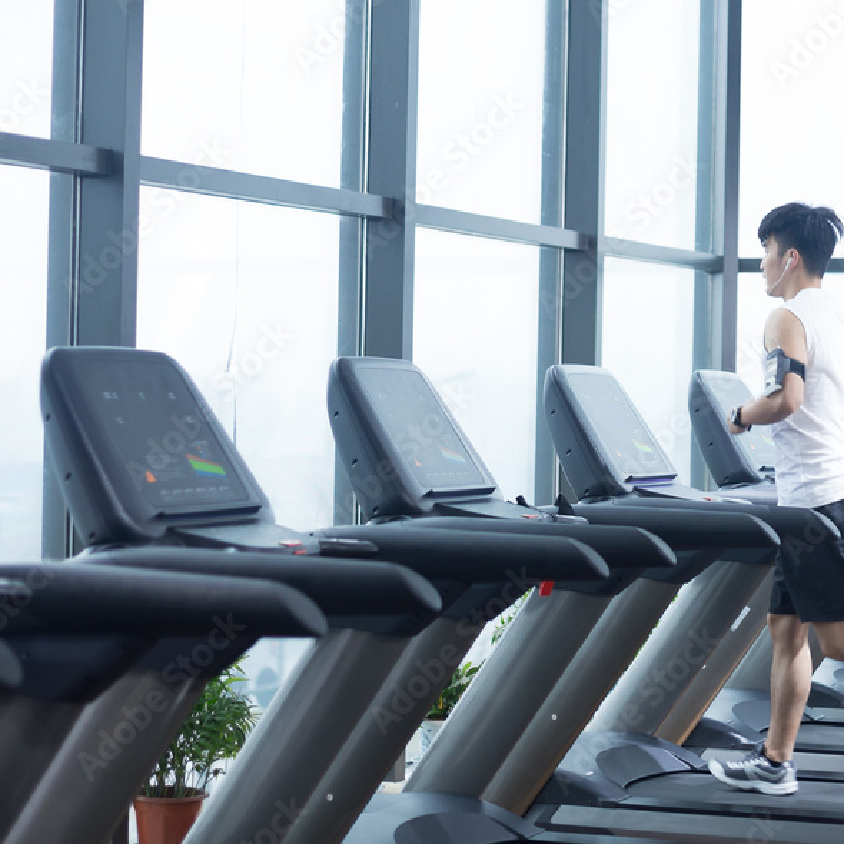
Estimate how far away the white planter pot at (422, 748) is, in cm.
469.5
